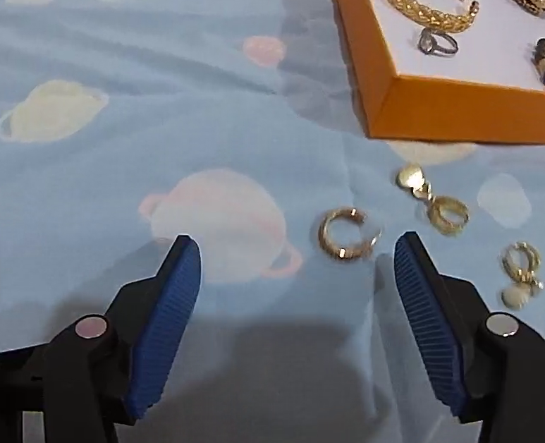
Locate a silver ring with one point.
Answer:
(436, 41)

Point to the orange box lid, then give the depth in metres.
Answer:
(527, 118), 0.148 metres

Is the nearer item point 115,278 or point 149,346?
point 149,346

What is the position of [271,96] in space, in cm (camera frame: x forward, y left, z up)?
(16.3, 0.1, 4.8)

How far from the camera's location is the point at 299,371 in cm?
11.9

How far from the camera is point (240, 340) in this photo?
0.121 metres

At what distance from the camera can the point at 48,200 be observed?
0.131 metres

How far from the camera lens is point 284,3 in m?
0.191

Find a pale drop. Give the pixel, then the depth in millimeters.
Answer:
(522, 273), 138 millimeters

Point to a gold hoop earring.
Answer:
(347, 232)

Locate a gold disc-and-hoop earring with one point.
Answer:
(436, 199)

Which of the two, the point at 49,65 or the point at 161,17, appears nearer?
the point at 49,65

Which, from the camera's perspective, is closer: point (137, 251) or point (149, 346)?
point (149, 346)

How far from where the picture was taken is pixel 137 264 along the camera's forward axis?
0.127 metres

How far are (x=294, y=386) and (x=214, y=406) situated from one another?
2.3cm

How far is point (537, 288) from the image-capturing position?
0.446 feet

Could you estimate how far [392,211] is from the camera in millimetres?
146

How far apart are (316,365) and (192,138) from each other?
0.087 m

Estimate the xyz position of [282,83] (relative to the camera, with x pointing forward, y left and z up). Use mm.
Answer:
(166, -4, 54)

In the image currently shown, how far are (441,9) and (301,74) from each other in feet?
0.347

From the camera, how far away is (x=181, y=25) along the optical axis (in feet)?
0.575

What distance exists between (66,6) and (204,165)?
0.115 metres
